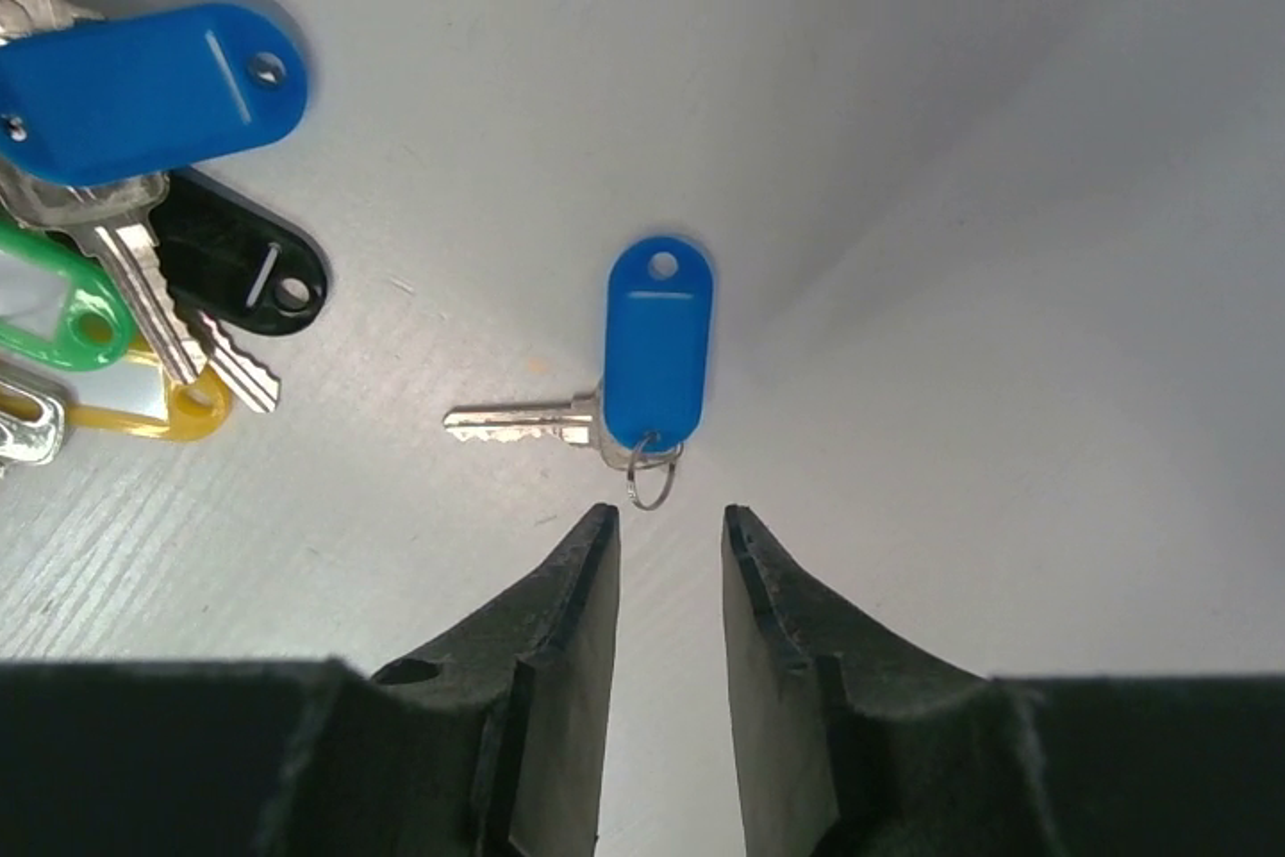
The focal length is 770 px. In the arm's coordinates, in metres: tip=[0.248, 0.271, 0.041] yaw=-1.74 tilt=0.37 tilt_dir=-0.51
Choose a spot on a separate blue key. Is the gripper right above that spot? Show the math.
Separate blue key: pixel (663, 272)
Where the gripper would land: (650, 431)
Gap right in the image ≈ 0.004 m
Gap up in the image ≈ 0.037 m
Image right, in the arm's axes = (cos(yaw), sin(yaw)) = (cos(-1.74), sin(-1.74)) = (-0.168, -0.986)
Image up, in the arm's axes = (-sin(yaw), cos(yaw)) = (0.986, -0.168)
Move = gap right · image right + gap up · image up = 0.004 · (-0.168, -0.986) + 0.037 · (0.986, -0.168) = (0.036, -0.010) m
Goal = tip + move = (0.248, 0.271) + (0.036, -0.010) = (0.284, 0.261) m
Length of the move = √(0.036² + (-0.010)²) = 0.037 m
Lined up (within 0.02 m)? 0.037 ≥ 0.02, so no
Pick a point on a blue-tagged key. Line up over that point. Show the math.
Blue-tagged key: pixel (122, 99)
Where the gripper would land: (650, 431)
Gap right in the image ≈ -0.089 m
Gap up in the image ≈ 0.073 m
Image right, in the arm's axes = (cos(yaw), sin(yaw)) = (cos(-1.74), sin(-1.74)) = (-0.168, -0.986)
Image up, in the arm's axes = (-sin(yaw), cos(yaw)) = (0.986, -0.168)
Move = gap right · image right + gap up · image up = -0.089 · (-0.168, -0.986) + 0.073 · (0.986, -0.168) = (0.087, 0.075) m
Goal = tip + move = (0.248, 0.271) + (0.087, 0.075) = (0.335, 0.346) m
Length of the move = √(0.087² + 0.075²) = 0.115 m
Lined up before the move (within 0.02 m)? 0.115 ≥ 0.02, so no
